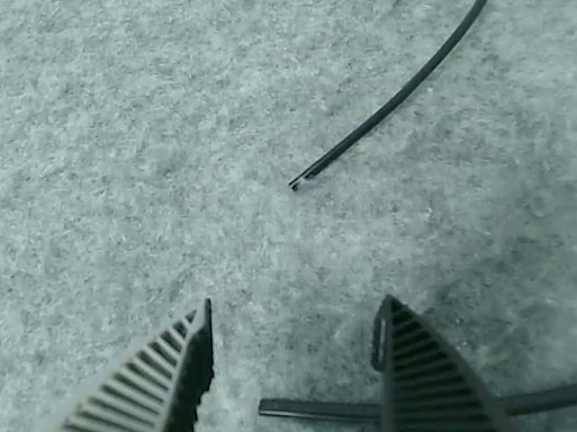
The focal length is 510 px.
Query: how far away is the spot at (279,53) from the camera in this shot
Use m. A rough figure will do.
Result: 0.22m
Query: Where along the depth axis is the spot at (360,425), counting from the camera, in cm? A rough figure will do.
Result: 15cm
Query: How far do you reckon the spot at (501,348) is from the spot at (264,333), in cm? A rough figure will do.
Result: 7cm
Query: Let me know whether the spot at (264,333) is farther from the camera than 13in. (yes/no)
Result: No
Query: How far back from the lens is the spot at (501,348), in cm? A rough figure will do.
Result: 16cm
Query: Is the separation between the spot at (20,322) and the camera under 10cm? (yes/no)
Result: No
